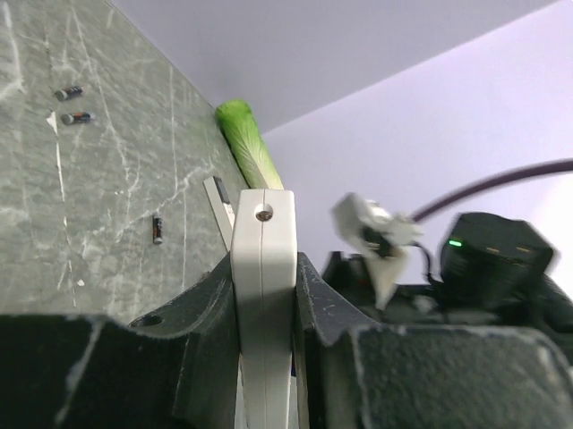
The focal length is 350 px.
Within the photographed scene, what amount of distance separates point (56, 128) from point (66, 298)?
6.70 inches

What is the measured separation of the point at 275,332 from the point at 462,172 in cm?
83.3

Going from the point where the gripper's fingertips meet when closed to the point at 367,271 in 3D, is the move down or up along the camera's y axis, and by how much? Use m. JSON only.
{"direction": "down", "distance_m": 0.024}

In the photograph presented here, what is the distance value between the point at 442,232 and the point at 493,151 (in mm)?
229

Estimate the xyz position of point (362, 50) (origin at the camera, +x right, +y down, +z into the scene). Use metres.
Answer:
(0.181, -0.393, 0.823)

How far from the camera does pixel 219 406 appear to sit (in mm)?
88

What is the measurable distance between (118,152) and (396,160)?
66.6 centimetres

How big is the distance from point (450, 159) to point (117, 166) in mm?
740

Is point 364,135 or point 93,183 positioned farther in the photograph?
point 364,135

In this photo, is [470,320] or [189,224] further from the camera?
[189,224]

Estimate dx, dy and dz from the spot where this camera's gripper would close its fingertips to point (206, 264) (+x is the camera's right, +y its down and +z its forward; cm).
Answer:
(-11.0, 5.3, 36.4)

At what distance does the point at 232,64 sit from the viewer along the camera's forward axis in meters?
0.754

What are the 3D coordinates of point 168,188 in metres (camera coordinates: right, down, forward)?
(-0.165, -0.041, 0.496)

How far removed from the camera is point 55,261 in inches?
11.09

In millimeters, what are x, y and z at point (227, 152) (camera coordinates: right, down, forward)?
(-133, -149, 811)

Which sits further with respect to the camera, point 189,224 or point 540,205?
point 540,205

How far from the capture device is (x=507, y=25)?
868 mm

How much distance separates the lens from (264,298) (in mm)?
114

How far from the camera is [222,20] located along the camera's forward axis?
0.649m

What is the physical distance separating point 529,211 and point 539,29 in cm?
45.1

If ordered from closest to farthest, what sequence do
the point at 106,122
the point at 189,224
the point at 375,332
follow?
the point at 375,332, the point at 106,122, the point at 189,224

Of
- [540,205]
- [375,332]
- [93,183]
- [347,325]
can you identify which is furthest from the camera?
[540,205]

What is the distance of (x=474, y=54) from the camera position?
87.5 centimetres

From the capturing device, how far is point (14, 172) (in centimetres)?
27.8

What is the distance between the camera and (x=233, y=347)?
106 mm

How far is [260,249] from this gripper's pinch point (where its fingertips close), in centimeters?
4.4

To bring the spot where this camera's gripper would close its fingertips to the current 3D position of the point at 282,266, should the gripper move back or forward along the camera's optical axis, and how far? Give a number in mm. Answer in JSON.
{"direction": "back", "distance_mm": 42}
